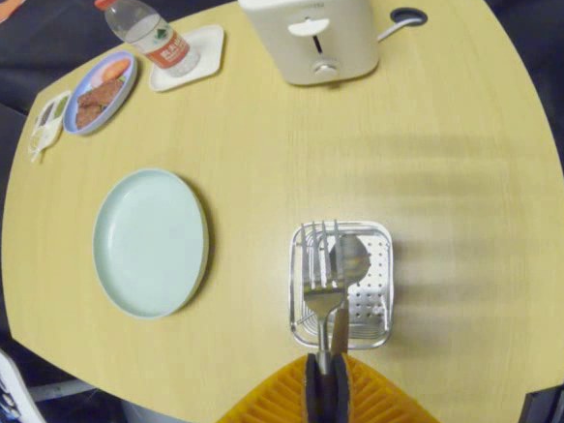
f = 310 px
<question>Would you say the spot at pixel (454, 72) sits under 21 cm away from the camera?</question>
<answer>no</answer>
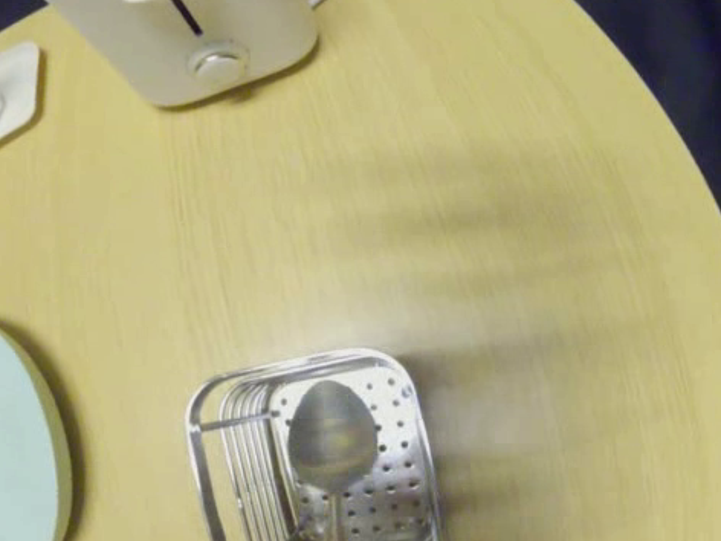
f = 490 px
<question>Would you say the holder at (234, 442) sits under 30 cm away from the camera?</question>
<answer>yes</answer>
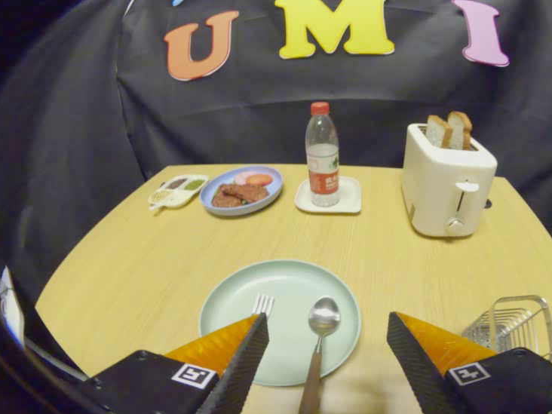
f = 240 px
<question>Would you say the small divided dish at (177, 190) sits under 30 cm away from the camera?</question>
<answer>no</answer>
